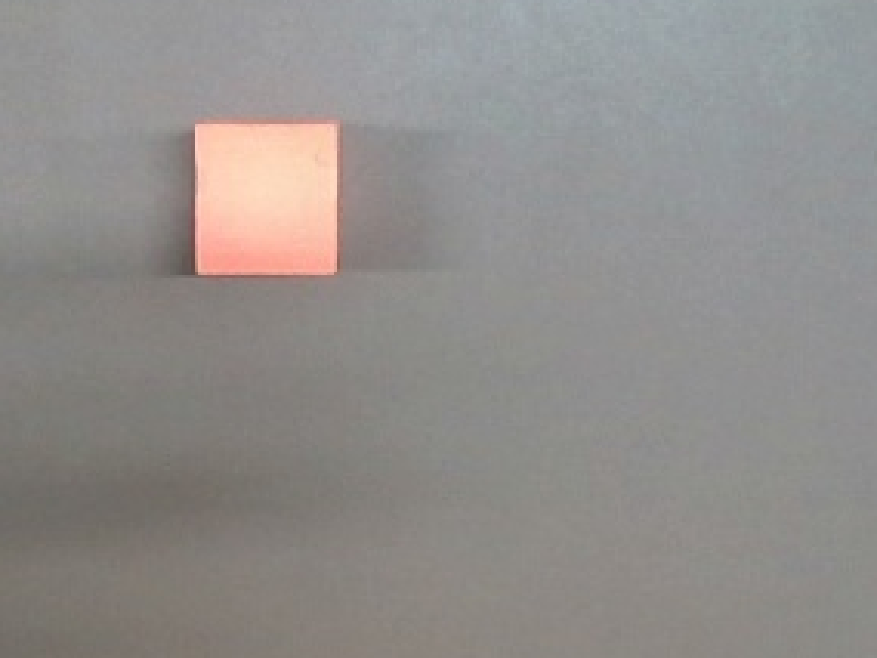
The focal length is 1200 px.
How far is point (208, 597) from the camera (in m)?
0.611
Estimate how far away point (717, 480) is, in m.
0.589
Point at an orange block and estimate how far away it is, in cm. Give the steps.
Position in the image: (264, 208)
Edges: (267, 125), (267, 273)
Apparent span = 273 - 125 = 148 px
Physical span ~ 6.0 cm
Depth = focal length * physical span / apparent span = 1200 * 6.0 / 148 = 48.6 cm
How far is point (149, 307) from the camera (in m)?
0.571
